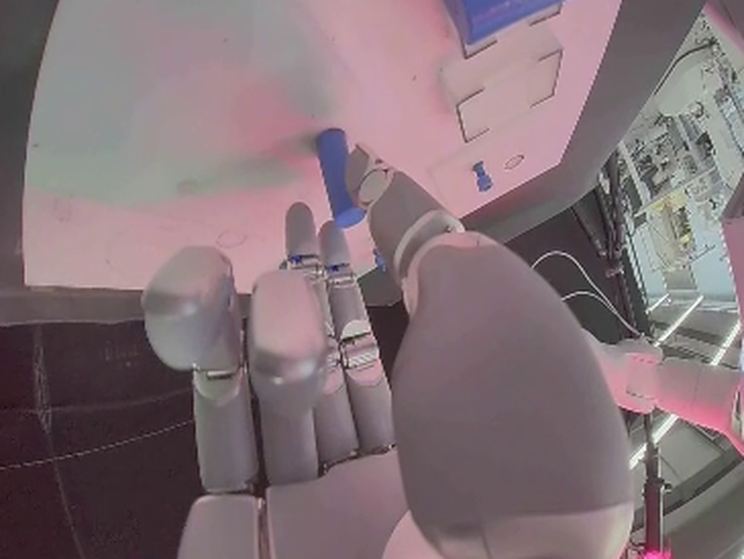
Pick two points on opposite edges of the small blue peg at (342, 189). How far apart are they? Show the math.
Real size ≈ 5.0 cm
Opposite edges: (327, 129), (351, 226)
Size in the image = √((351 - 327)² + (226 - 129)²) = 100 px
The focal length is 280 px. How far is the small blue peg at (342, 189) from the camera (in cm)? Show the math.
Distance from the camera = focal length × real size / size in the image = 280 × 5.0 / 100 = 14.0 cm
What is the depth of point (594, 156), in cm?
37.4
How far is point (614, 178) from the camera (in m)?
0.598
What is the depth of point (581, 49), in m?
0.142
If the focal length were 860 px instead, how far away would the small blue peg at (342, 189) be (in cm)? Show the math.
Distance from the camera = focal length × real size / size in the image = 860 × 5.0 / 100 = 43.0 cm
